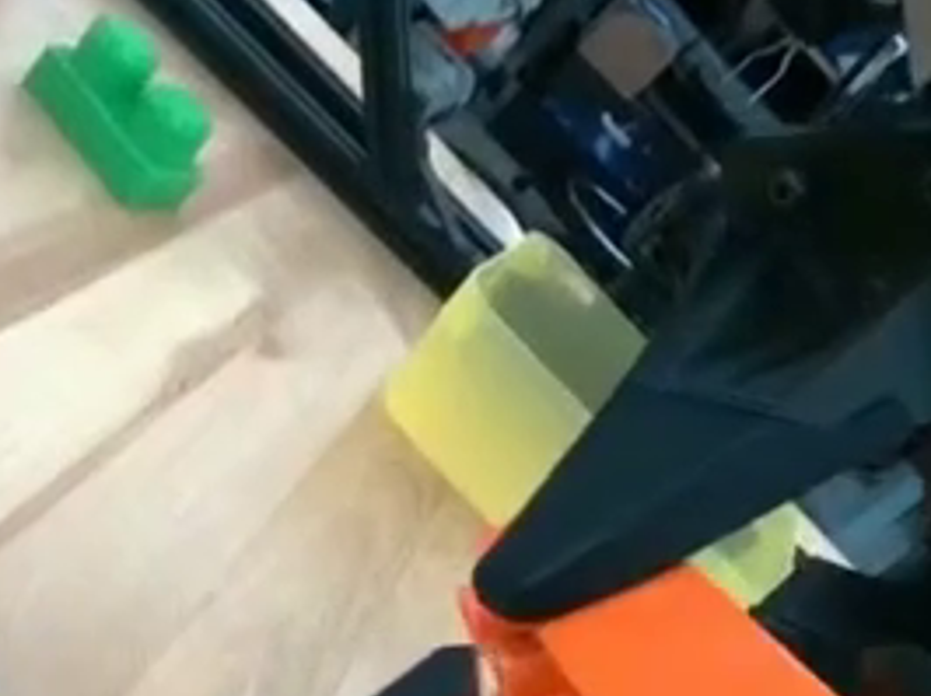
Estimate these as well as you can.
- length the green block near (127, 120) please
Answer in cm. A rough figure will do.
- Around 6 centimetres
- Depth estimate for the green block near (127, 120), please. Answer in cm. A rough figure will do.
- Around 41 centimetres
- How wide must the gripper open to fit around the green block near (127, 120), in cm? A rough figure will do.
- Around 4 centimetres
